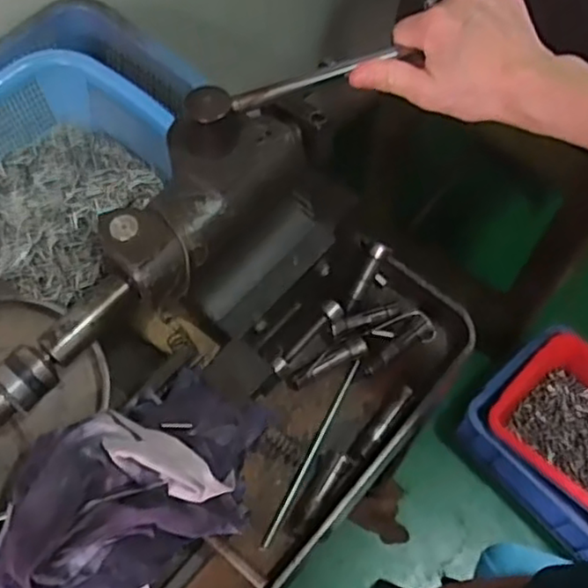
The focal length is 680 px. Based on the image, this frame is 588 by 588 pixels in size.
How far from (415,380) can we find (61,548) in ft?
1.26

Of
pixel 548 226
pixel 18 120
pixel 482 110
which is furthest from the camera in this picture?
pixel 548 226

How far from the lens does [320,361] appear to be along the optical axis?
0.65m

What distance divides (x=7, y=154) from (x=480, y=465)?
99.8 centimetres

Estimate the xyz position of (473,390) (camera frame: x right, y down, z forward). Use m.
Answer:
(0.342, 0.184, 1.296)

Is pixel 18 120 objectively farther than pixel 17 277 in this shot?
Yes

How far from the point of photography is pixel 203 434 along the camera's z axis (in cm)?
39.2

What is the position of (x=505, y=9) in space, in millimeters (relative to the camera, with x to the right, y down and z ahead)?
(129, -173, 414)

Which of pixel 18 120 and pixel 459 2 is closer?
pixel 459 2

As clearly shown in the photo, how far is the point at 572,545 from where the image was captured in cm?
123.8

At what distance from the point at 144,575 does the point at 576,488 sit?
930 millimetres

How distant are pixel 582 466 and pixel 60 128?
1014mm

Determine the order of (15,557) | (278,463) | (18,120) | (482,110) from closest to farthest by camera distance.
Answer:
1. (15,557)
2. (482,110)
3. (278,463)
4. (18,120)

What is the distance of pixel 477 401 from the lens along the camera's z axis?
121.4cm

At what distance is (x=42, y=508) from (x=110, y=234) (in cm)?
16.6

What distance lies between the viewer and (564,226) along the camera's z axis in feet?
3.81

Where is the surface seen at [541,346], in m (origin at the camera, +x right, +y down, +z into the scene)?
(0.457, 0.097, 1.253)

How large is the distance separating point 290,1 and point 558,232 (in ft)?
1.99

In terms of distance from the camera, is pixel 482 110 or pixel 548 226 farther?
pixel 548 226

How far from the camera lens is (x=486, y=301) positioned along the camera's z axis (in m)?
1.34

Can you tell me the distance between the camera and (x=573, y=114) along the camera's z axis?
38.3 cm

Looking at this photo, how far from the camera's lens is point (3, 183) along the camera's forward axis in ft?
2.21

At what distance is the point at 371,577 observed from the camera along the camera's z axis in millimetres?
1218
